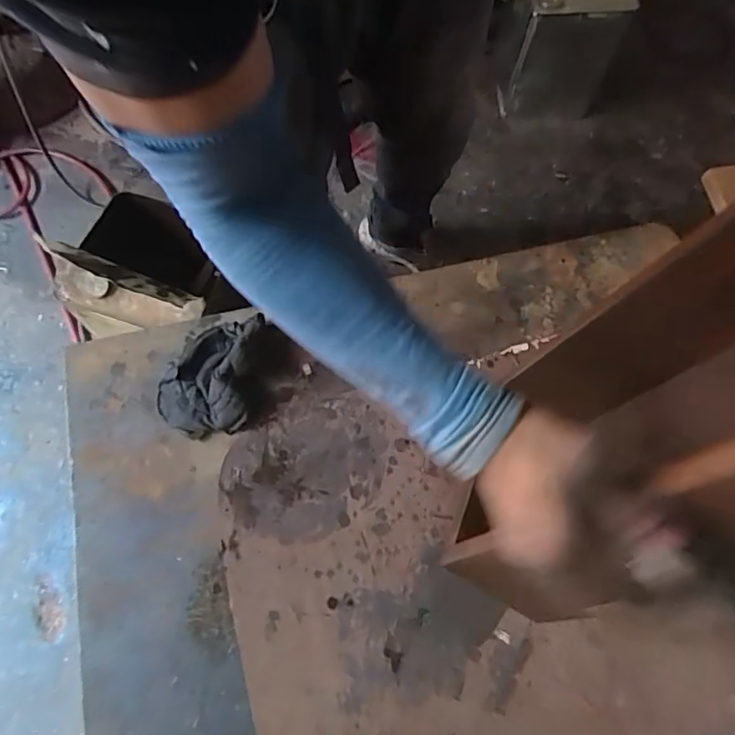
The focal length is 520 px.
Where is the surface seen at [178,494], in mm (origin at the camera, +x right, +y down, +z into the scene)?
(-234, 157, 645)

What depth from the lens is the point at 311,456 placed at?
0.658 meters

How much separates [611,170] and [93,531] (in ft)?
4.666

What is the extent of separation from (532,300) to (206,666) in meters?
0.623

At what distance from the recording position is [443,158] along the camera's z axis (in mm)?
811

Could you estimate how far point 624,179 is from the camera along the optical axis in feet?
4.459

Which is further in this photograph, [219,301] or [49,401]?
[49,401]

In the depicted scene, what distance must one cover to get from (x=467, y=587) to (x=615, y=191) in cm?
115.9

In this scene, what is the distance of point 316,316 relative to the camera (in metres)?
0.334

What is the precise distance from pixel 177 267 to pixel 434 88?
62.6 centimetres

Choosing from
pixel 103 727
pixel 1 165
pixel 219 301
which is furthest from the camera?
pixel 1 165

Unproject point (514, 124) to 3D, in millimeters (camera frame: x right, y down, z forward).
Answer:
(393, -651, 1398)

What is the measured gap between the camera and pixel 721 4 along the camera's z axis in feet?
5.235

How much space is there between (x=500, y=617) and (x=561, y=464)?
360 millimetres

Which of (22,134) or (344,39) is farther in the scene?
(22,134)

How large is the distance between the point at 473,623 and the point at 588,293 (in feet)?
1.560

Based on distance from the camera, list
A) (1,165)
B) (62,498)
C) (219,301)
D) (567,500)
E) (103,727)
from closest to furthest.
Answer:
(567,500), (103,727), (219,301), (62,498), (1,165)

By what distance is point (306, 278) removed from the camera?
0.329m

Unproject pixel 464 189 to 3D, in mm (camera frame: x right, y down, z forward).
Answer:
(246, -451, 1318)

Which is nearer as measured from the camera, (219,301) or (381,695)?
(381,695)

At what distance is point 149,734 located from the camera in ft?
1.824

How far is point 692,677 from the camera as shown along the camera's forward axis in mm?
570

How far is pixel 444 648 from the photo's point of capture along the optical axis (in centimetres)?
58.4
